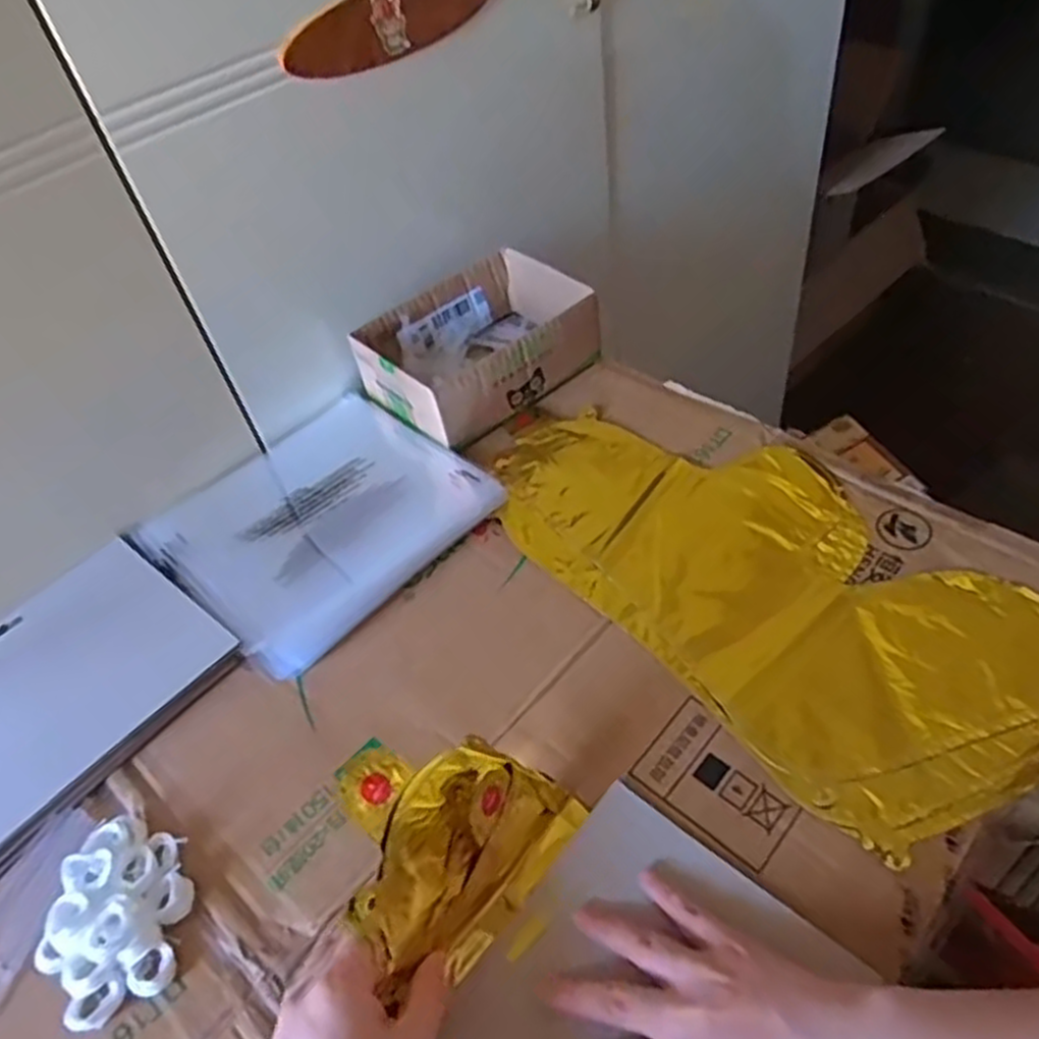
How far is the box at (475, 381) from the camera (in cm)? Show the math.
Edges: (380, 405), (592, 288)
Physical size ≈ 21.2 cm
Size in the image = √((592 - 380)² + (405 - 288)²) = 242 px
Focal length ≈ 800 px
Depth = focal length · physical size / size in the image = 800 · 21.2 / 242 = 70.1 cm
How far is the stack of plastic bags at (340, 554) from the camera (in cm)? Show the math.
Edges: (209, 612), (420, 433)
Physical size ≈ 21.8 cm
Size in the image = √((420 - 209)² + (612 - 433)²) = 277 px
Depth = focal length · physical size / size in the image = 800 · 21.8 / 277 = 63.0 cm
